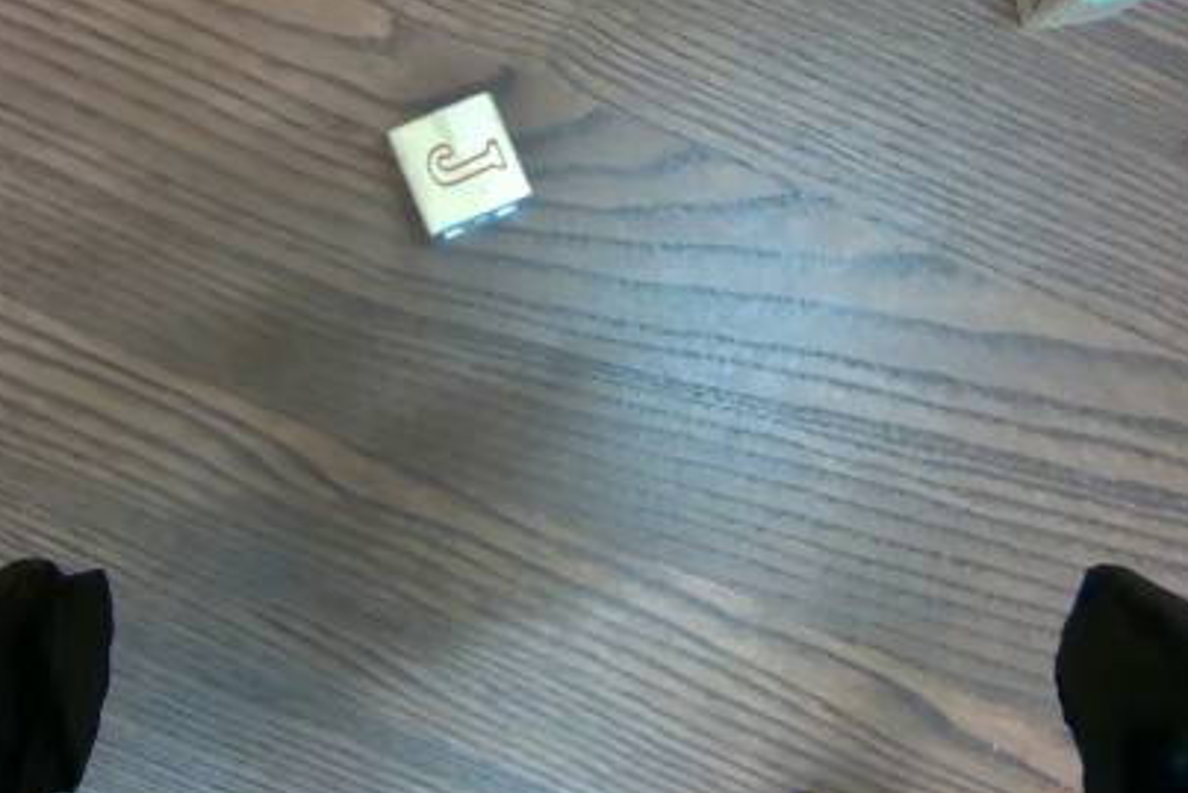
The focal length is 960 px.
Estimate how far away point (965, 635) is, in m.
0.288
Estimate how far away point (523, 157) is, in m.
0.287
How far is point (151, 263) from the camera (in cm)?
27.9
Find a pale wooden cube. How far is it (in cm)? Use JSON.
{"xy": [458, 157], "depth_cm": 25.6}
